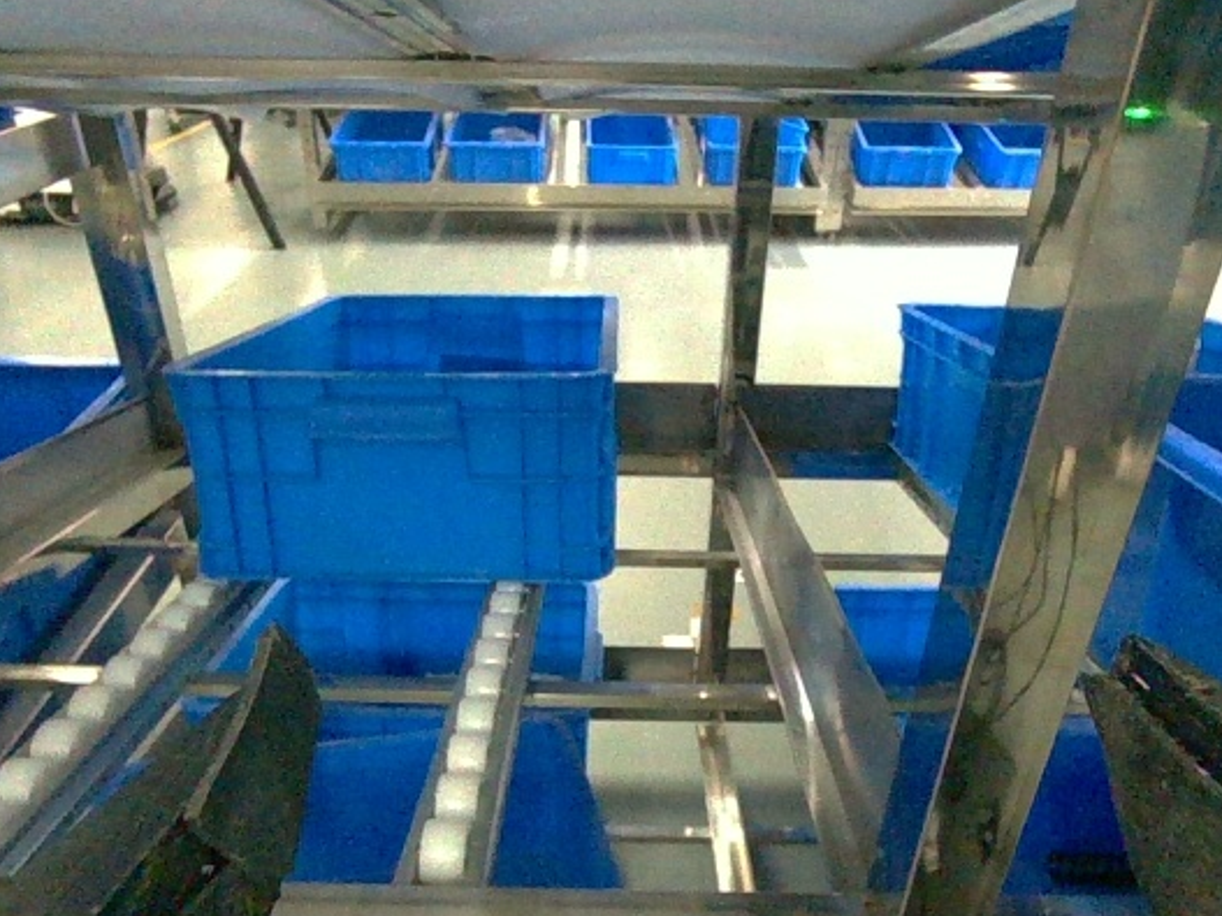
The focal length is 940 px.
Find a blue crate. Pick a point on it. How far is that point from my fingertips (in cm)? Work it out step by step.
Where the fingertips would meet: at (708, 684), depth ≈ 10.0 cm
Blue crate: at (381, 439), depth ≈ 66.4 cm
Ahead = object depth - fingertip depth = 66.4 - 10.0 = 56.4 cm
Right of the fingertips ≈ -18.2 cm
Down from the fingertips ≈ -4.6 cm
Straight-line distance = √(ahead² + right² + down²) = √(56.4² + (-18.2)² + (-4.6)²) = 59.4 cm
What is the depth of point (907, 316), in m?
1.022
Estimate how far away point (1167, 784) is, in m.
0.086
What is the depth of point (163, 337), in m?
1.014
